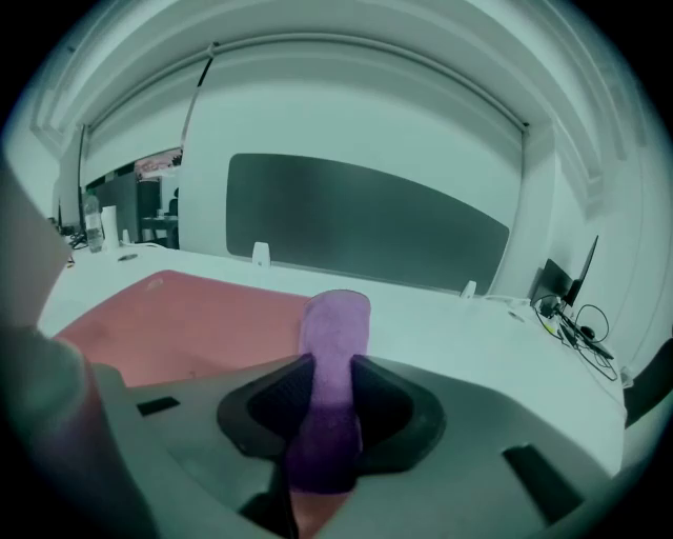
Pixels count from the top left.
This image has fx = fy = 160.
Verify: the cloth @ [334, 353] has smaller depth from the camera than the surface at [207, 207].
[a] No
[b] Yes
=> b
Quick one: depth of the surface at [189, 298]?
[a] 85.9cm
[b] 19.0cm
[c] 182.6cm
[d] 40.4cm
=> b
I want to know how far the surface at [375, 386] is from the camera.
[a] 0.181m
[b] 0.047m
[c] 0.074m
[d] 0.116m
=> c
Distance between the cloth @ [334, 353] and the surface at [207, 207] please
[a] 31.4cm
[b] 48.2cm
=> b
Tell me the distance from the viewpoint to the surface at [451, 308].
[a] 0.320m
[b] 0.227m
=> a
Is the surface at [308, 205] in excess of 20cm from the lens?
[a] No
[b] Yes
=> b
